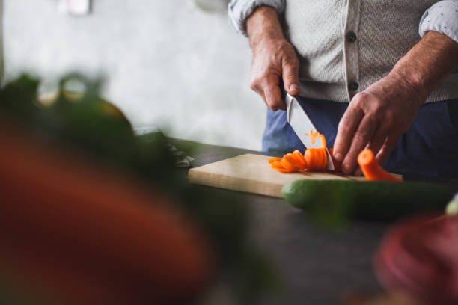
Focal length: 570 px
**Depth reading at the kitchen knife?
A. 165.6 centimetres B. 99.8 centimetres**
B.

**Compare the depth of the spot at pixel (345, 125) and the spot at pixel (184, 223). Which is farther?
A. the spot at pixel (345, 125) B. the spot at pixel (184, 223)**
A.

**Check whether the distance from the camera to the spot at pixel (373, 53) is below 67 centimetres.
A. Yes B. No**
B.

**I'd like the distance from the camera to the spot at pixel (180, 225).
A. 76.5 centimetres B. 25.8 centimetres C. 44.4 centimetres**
C.

